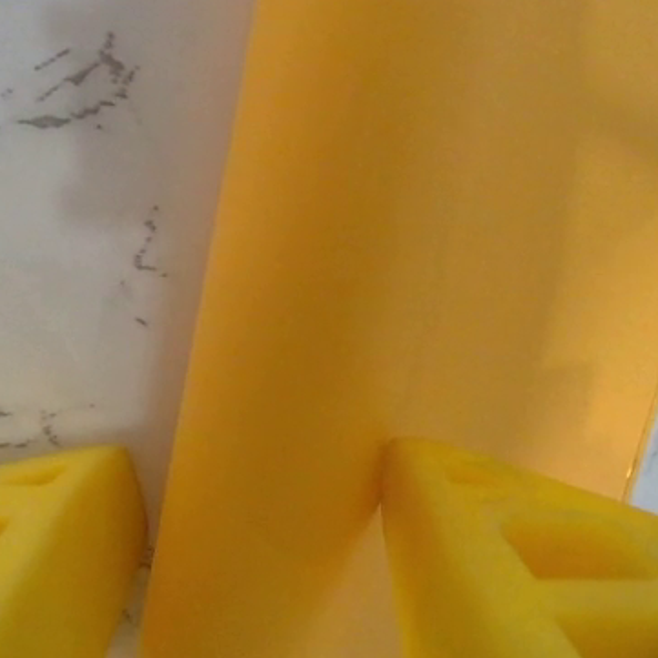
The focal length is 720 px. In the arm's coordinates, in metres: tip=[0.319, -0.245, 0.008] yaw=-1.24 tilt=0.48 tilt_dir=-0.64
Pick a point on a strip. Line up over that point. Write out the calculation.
Strip: pixel (483, 183)
Where the gripper would land: (250, 472)
Error right in the picture ≈ 0.033 m
Error up in the picture ≈ 0.037 m
Picture right, in the arm's axes = (cos(yaw), sin(yaw)) = (cos(-1.24), sin(-1.24)) = (0.325, -0.946)
Picture up, in the arm's axes = (-sin(yaw), cos(yaw)) = (0.946, 0.325)
Move = error right × picture right + error up × picture up = 0.033 × (0.325, -0.946) + 0.037 × (0.946, 0.325) = (0.046, -0.019) m
New position = tip + move = (0.319, -0.245) + (0.046, -0.019) = (0.365, -0.264) m
Distance to move = √(0.046² + (-0.019)²) = 0.050 m
Lined up to begin with (within 0.02 m)? 0.050 ≥ 0.02, so no
